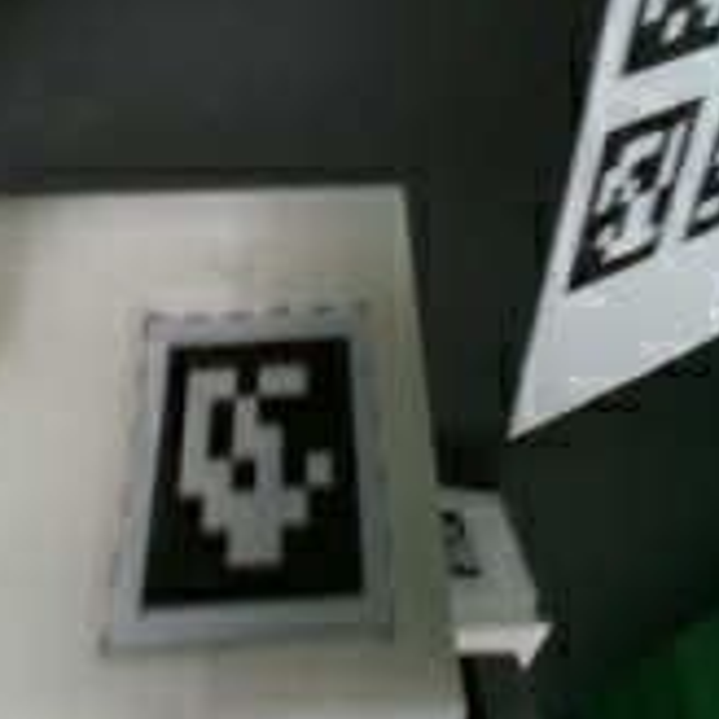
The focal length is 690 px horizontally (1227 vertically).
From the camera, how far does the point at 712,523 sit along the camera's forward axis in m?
0.494

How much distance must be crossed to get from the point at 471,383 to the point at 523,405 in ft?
0.124

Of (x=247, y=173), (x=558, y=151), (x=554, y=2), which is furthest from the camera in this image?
(x=558, y=151)

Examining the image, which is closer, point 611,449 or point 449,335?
point 449,335

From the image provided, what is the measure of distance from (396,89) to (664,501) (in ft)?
1.009

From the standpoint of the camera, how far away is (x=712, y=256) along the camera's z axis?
32.7 cm

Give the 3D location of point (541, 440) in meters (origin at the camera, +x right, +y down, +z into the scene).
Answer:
(0.085, 0.021, 0.330)

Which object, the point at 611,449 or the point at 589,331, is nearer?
the point at 589,331

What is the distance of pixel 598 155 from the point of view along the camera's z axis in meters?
0.255

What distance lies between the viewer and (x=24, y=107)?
0.506 ft

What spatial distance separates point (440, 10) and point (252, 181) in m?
0.060

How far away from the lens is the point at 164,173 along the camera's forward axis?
0.177 m

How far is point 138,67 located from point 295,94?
0.042 metres

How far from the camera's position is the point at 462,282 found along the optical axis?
0.829 ft

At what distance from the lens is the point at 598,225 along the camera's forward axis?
0.275 metres

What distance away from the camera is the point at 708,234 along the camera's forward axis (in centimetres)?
31.6

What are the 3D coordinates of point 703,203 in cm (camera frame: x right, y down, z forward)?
(14.7, -3.8, 30.3)

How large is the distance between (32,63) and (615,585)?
41.1cm

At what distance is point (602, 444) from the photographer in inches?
14.27

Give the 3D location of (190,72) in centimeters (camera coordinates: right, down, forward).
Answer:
(-4.2, -4.0, 16.9)

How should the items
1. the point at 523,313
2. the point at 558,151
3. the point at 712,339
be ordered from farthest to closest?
the point at 712,339
the point at 523,313
the point at 558,151

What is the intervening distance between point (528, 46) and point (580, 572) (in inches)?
10.14

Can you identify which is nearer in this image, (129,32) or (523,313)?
(129,32)
